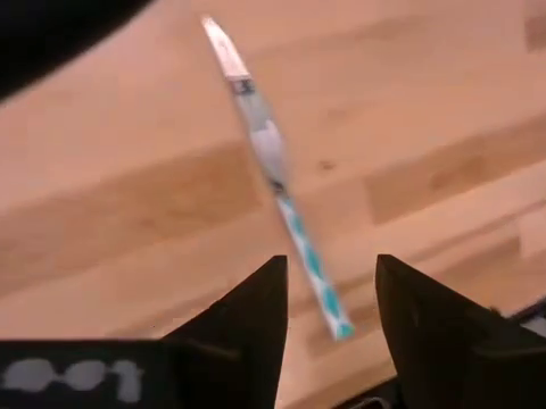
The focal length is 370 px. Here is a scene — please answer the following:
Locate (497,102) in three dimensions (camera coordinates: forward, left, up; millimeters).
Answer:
(269, -173, 78)

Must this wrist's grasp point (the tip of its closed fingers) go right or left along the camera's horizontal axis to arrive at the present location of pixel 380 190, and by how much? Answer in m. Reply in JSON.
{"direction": "right", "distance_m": 0.060}

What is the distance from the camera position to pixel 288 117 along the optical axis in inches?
9.23

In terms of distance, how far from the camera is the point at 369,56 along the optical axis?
0.774 ft

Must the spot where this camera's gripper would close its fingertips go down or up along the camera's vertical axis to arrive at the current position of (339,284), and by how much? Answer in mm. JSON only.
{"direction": "down", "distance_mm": 41}

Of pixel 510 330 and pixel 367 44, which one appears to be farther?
pixel 367 44

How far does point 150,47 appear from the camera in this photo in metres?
0.207

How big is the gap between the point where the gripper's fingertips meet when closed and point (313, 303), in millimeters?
177

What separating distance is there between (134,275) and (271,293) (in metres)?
0.183

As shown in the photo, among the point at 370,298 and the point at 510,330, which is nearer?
the point at 510,330

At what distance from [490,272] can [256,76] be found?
262 mm

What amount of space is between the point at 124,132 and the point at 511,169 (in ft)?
0.951

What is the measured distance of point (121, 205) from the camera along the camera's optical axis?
225 millimetres

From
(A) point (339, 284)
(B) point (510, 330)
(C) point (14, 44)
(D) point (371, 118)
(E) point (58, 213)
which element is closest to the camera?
(B) point (510, 330)

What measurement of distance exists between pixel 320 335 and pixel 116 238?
0.164m

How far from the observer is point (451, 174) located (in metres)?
0.275

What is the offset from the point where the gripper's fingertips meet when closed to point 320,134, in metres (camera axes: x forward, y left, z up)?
(0.134, -0.012, 0.066)

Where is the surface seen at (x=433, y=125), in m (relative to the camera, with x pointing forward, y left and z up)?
(0.261, -0.118, 0.058)

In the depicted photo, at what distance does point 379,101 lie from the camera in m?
0.246

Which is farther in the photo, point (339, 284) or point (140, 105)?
point (339, 284)

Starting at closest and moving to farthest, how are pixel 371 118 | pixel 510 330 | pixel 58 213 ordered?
pixel 510 330
pixel 58 213
pixel 371 118

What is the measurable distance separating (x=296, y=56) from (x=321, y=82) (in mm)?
22

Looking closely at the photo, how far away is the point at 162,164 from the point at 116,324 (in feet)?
0.357

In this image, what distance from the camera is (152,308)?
24.7 cm

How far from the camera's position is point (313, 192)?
0.827 feet

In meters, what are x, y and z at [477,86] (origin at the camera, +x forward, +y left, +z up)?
(0.261, -0.151, 0.087)

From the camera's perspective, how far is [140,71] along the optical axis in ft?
0.684
